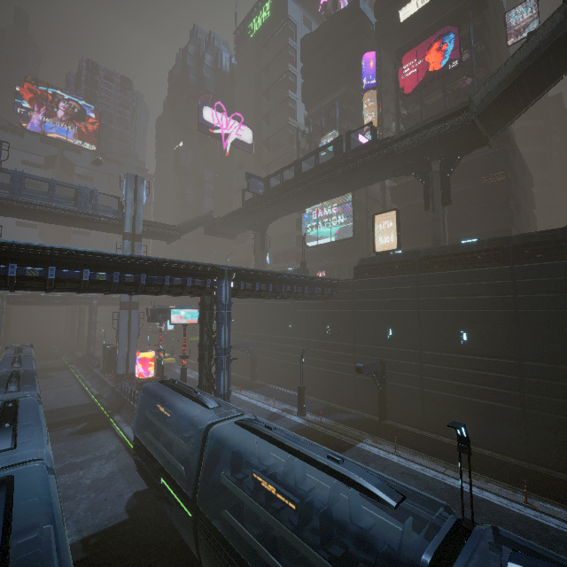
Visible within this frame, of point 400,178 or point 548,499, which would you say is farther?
point 400,178

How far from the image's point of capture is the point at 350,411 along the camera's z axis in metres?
25.5

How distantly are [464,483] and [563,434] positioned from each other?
664 centimetres

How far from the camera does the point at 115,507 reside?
14.8 metres

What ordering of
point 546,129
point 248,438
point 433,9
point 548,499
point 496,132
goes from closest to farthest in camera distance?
1. point 248,438
2. point 548,499
3. point 496,132
4. point 433,9
5. point 546,129

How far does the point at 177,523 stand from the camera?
11.8 metres

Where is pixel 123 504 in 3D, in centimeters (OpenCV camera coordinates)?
(-847, 1171, 1502)

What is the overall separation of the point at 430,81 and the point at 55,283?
130 feet

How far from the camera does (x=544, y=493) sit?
46.6 ft

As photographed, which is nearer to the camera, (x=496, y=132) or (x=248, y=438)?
(x=248, y=438)

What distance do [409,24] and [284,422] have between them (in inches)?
1920

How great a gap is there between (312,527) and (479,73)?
1674 inches

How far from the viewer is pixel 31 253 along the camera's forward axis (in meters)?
12.8

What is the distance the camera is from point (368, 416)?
2428cm

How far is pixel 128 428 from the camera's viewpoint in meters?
22.9

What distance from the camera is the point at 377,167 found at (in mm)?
28234

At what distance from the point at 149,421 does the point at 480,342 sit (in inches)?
864

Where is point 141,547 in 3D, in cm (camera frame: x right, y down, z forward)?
(-618, 1146, 1233)

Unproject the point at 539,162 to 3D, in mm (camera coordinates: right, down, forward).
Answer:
(55108, -26074, 61125)

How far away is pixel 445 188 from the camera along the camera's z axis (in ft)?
81.6

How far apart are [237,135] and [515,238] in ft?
199

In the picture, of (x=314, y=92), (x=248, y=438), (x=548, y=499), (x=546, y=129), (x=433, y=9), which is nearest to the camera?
(x=248, y=438)
